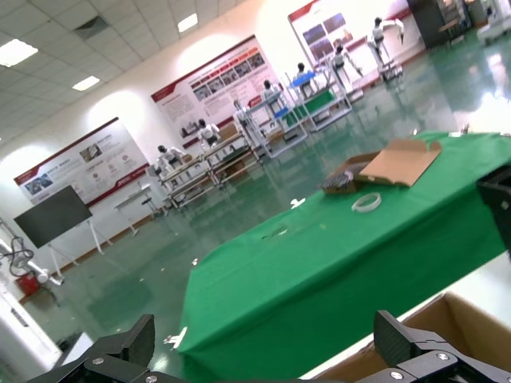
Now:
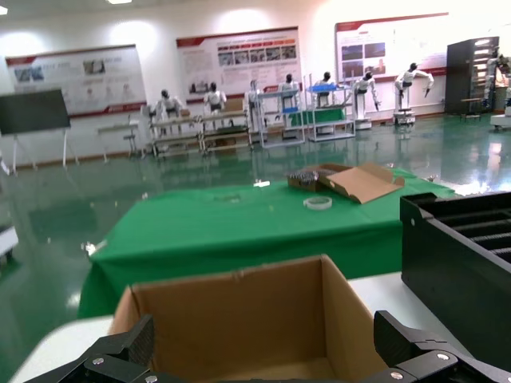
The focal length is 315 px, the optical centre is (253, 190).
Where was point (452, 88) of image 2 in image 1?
[424, 22]
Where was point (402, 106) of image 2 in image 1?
[383, 62]
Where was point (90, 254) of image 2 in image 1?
[177, 347]
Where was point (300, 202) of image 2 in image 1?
[348, 208]
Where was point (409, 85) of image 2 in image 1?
[381, 40]
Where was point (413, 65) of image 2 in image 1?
[378, 20]
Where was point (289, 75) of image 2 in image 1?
[266, 81]
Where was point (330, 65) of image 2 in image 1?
[299, 55]
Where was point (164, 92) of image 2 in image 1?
[160, 147]
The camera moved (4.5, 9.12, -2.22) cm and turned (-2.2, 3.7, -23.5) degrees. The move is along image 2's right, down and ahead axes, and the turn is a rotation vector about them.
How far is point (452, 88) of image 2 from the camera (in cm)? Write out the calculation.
Same point in image 1: (424, 22)
Lens distortion: small
Without the rotation = (424, 22) rotated by (2.2, -3.7, 23.5) degrees = (455, 90)
Disparity in x = 455 - 452 = 3 px, too small to triangulate
Estimated depth: about 665.1 cm
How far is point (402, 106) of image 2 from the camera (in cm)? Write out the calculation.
Same point in image 1: (383, 62)
Lens distortion: small
Without the rotation = (383, 62) rotated by (2.2, -3.7, 23.5) degrees = (403, 110)
Disparity in y = 110 - 106 = 4 px, too small to triangulate
Estimated depth: about 699.5 cm
